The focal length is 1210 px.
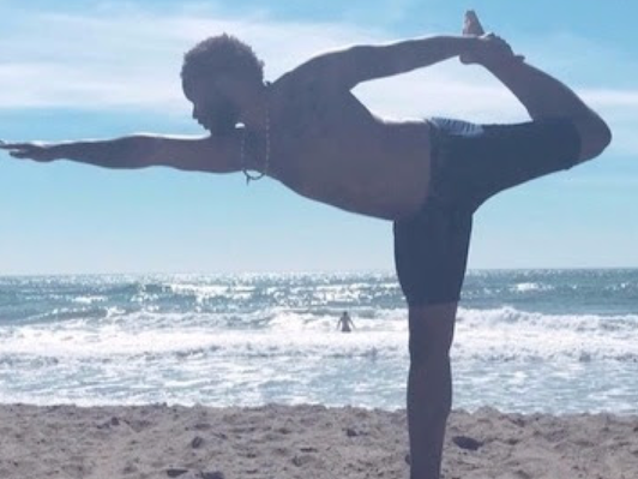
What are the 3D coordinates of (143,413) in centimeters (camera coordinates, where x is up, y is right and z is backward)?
(-109, -110, -755)

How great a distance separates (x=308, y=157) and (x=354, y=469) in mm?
2490

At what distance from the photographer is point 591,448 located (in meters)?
6.30

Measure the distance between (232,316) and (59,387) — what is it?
58.5 ft

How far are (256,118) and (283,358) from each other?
11.8 m

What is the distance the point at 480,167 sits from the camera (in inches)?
148

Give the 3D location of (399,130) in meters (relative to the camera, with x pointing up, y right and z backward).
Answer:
(0.34, 0.25, -3.72)

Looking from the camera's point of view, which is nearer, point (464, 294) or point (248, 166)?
point (248, 166)

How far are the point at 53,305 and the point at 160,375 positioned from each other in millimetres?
24650

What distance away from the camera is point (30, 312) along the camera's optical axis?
32.7 m

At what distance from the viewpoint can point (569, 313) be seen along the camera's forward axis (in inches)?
1207

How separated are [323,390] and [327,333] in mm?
12007

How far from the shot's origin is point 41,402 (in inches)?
394

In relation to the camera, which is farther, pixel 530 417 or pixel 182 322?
pixel 182 322

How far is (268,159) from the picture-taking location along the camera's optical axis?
366 centimetres

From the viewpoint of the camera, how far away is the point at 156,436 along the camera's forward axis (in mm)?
6685

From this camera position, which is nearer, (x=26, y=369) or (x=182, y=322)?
(x=26, y=369)

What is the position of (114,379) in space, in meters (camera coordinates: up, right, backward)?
(-1.45, -2.11, -12.47)

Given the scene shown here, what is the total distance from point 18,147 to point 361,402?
21.4 ft

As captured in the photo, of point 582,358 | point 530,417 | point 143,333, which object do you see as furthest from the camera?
point 143,333

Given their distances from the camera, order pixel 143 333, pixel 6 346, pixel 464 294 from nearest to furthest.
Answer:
1. pixel 6 346
2. pixel 143 333
3. pixel 464 294

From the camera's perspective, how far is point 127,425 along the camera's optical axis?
23.4ft

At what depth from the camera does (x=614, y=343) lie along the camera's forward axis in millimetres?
18208
